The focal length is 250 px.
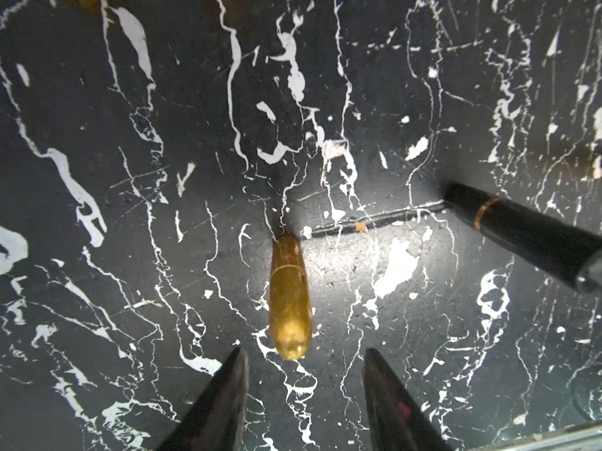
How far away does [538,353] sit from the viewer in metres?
0.209

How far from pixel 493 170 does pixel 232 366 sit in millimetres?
170

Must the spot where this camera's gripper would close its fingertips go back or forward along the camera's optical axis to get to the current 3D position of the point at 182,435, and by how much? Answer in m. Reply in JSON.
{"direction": "back", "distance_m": 0.040}

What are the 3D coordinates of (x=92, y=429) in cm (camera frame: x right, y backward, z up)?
(-16.1, -20.4, -14.8)

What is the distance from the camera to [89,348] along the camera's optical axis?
0.176 metres

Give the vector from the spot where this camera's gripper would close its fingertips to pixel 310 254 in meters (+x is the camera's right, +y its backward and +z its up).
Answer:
(0.003, -0.064, 0.031)

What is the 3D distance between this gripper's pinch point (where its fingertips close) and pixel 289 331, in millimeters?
13

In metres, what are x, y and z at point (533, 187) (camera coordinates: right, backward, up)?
(0.147, -0.154, 0.023)

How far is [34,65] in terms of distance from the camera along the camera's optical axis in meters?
0.116

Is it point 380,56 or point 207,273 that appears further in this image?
point 207,273

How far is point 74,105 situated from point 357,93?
0.138 m

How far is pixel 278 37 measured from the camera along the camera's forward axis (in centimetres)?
11.8

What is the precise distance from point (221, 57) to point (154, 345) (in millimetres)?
174

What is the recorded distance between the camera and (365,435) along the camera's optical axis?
232 mm

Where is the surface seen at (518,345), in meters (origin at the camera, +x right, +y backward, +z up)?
(0.180, -0.204, -0.093)

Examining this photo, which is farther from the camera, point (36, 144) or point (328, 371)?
point (328, 371)

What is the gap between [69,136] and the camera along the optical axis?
12.8 cm

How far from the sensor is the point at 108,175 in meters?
0.136

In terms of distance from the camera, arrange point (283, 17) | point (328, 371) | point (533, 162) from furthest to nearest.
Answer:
1. point (328, 371)
2. point (533, 162)
3. point (283, 17)

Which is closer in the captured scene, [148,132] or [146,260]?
[148,132]

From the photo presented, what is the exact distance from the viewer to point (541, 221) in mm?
102

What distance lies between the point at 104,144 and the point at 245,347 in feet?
0.477

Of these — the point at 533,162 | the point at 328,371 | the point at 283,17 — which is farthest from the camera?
the point at 328,371

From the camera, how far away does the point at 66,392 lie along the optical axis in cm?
18.8

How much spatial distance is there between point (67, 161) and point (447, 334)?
0.869ft

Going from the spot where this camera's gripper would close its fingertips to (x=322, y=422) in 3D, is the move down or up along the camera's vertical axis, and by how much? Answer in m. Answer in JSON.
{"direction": "down", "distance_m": 0.111}

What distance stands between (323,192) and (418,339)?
0.445 ft
